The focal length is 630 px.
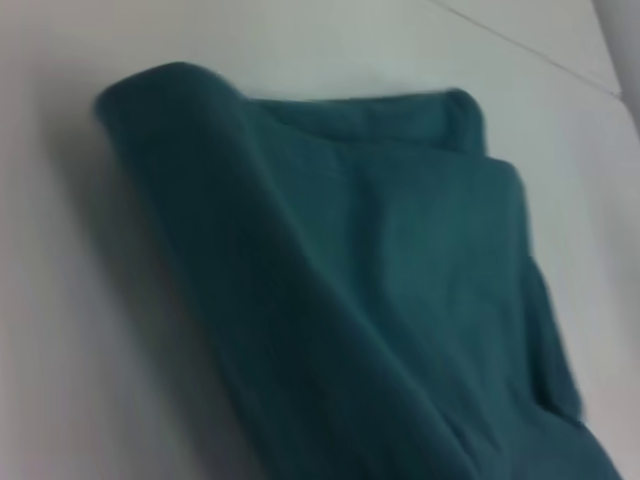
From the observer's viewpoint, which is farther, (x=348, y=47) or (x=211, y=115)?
(x=348, y=47)

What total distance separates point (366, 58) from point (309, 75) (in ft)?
0.181

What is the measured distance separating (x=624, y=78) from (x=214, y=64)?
60.7 cm

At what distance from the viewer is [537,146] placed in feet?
1.576

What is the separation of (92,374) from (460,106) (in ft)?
0.942

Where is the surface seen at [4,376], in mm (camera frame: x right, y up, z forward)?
(-85, -37, 169)

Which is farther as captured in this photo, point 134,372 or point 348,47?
point 348,47

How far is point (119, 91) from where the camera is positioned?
204 mm

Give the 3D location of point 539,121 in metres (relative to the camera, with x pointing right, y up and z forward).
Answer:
(0.171, 0.093, 0.499)

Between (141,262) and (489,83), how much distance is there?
1.073ft

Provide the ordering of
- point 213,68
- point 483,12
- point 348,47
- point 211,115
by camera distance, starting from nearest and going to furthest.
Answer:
point 211,115, point 213,68, point 348,47, point 483,12

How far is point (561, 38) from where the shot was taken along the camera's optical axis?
0.600m

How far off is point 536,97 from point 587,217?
0.105m

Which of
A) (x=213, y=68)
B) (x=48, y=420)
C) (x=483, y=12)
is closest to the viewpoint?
(x=48, y=420)

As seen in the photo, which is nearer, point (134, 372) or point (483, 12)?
point (134, 372)

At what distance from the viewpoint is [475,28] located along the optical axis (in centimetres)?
46.9

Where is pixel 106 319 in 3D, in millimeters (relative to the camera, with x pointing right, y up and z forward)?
(-65, -25, 192)

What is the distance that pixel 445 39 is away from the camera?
428mm

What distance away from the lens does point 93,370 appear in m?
0.184

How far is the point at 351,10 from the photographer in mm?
357

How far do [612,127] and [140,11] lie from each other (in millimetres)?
522

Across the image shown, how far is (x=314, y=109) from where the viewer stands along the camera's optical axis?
294mm

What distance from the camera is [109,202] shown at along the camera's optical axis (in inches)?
8.14
